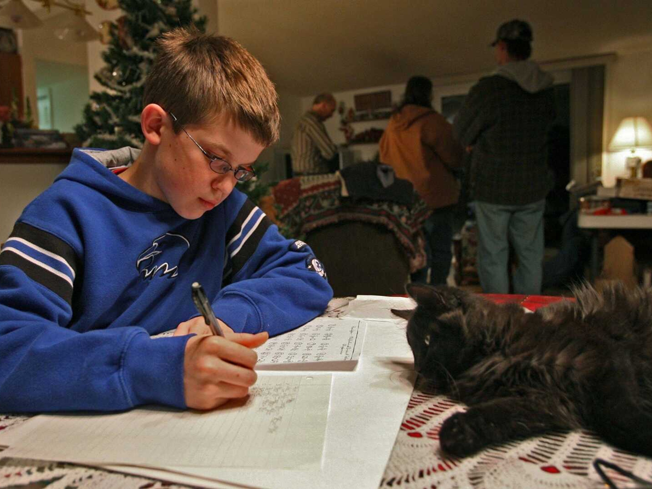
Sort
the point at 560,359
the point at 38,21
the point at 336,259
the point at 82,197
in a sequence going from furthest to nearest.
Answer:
the point at 38,21
the point at 336,259
the point at 82,197
the point at 560,359

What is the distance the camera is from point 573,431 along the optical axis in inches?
21.1

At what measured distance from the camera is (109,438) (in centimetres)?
52

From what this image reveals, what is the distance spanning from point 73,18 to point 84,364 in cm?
434

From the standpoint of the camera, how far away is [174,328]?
1031 millimetres

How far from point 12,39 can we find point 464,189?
5813mm

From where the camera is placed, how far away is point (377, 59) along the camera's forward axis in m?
6.53

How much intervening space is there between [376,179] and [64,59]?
5985mm

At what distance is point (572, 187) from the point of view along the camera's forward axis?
548cm

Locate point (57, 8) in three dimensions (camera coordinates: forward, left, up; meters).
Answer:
(5.61, 3.14, 2.76)

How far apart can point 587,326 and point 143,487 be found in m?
0.56

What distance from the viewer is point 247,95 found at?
96cm

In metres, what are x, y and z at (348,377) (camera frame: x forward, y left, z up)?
(0.70, -0.03, -0.19)

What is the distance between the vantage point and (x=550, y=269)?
14.0 ft

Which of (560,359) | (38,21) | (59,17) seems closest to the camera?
(560,359)

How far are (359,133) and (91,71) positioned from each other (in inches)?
178

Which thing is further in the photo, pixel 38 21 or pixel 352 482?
pixel 38 21

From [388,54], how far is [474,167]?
3.84m

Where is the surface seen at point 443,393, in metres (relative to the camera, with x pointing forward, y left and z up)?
(0.65, -0.16, -0.20)

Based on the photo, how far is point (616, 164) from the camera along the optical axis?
625cm

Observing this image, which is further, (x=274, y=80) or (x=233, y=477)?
(x=274, y=80)

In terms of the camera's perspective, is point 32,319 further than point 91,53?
No

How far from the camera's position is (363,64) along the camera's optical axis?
6.75 metres
